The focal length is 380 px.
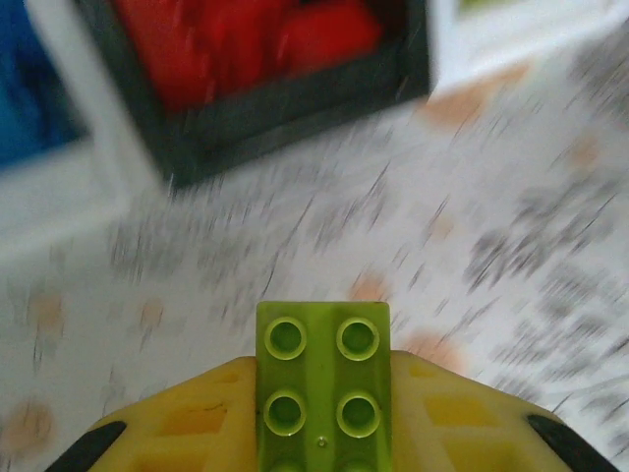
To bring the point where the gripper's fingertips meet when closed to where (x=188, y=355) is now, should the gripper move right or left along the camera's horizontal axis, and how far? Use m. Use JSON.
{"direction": "left", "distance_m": 0.053}

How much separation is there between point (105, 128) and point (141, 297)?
7.0 cm

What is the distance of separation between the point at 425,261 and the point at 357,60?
0.089 metres

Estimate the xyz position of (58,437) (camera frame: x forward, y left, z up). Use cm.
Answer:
(14.0, 9.6, -7.4)

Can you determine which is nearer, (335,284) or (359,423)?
(359,423)

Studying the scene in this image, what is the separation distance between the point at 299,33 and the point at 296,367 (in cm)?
14.2

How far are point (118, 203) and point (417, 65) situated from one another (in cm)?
12.9

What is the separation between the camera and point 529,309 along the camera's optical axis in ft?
0.552

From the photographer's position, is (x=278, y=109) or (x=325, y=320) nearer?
(x=325, y=320)

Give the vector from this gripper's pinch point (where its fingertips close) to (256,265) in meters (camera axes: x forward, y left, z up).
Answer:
(0.072, 0.029, 0.022)

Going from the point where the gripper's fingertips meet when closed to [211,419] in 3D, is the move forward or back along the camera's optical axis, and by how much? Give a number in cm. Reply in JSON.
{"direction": "back", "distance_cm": 2.4}

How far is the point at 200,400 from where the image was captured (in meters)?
0.071

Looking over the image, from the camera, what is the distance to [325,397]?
0.271ft

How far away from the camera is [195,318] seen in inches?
6.17

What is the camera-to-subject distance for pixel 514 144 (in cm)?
19.6

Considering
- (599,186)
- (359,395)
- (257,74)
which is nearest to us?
(359,395)

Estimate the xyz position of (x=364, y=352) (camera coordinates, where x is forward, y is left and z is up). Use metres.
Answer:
(0.084, -0.010, -0.025)

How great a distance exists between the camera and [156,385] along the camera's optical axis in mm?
148

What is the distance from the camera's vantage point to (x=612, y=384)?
16.0 centimetres

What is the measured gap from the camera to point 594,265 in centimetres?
17.7

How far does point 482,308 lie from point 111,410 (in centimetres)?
15.6

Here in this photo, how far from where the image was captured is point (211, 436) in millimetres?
60

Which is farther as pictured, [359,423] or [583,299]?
[583,299]

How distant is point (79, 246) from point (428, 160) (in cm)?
16.5

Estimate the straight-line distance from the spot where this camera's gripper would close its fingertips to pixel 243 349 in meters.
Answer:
0.069

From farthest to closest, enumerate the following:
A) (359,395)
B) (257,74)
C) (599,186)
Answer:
1. (599,186)
2. (257,74)
3. (359,395)

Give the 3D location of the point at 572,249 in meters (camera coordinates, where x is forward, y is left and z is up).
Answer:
(0.179, -0.120, -0.006)
